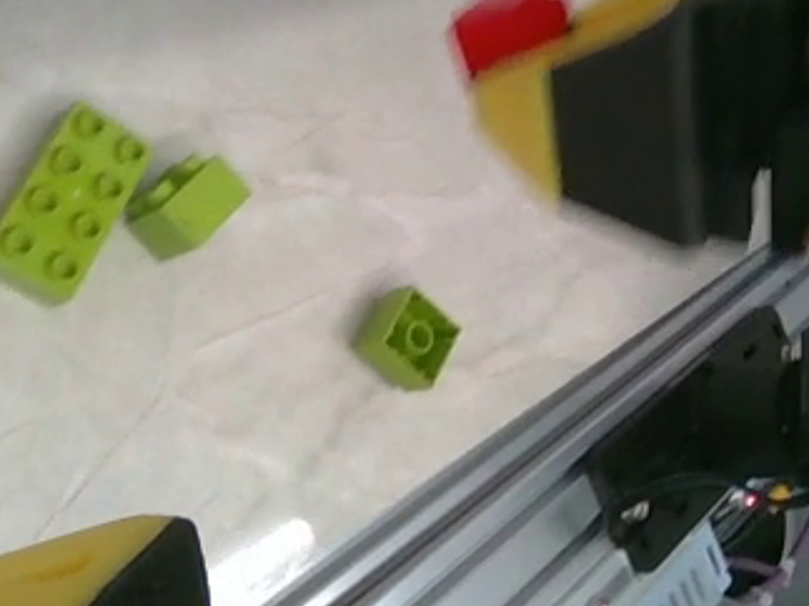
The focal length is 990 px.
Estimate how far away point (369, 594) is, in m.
0.396
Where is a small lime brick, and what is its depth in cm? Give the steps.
Pixel: (407, 339)
Edges: (374, 310), (442, 370)
Size in pixels = sqrt((442 - 374)^2 + (370 - 310)^2) = 91 px
Physical size: about 3.8 cm
Distance from the camera = focal length * physical size / size in pixels = 990 * 3.8 / 91 = 41.3 cm
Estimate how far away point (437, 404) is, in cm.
43.8
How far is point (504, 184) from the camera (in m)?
0.496
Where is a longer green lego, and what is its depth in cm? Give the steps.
Pixel: (43, 246)
Edges: (15, 286), (122, 126)
Size in pixels = sqrt((122 - 15)^2 + (286 - 126)^2) = 192 px
Physical size: about 6.5 cm
Distance from the camera = focal length * physical size / size in pixels = 990 * 6.5 / 192 = 33.5 cm
